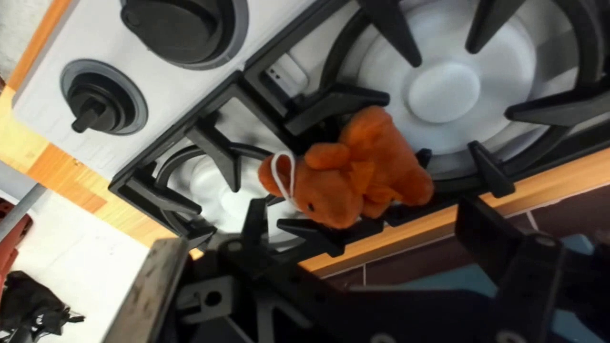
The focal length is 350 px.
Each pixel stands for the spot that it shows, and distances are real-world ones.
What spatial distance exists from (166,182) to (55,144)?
0.259 ft

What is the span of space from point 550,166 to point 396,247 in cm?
12.8

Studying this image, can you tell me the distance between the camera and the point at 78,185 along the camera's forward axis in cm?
27.9

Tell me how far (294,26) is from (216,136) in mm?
72

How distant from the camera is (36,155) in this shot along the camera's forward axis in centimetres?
26.2

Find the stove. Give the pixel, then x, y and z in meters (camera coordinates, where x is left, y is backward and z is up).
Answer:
(167, 90), at (0.074, -0.189, 0.044)

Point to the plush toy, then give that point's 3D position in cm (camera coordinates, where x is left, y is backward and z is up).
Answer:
(385, 154), at (-3.4, -14.7, 0.7)

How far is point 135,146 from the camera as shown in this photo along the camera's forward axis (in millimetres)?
221

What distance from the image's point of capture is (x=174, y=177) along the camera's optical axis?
22.5cm

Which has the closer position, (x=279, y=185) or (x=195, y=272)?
(x=195, y=272)

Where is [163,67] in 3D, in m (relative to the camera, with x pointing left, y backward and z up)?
(0.073, -0.180, 0.053)

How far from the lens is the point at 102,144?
224 millimetres

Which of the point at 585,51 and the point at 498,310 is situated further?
the point at 585,51

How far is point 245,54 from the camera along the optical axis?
168 mm

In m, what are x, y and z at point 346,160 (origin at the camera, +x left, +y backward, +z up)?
(-0.018, -0.151, 0.005)

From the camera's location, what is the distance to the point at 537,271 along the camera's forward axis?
0.09 meters

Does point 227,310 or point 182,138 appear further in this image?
point 182,138

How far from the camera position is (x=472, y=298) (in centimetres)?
8.7

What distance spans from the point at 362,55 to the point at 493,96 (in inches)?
2.50
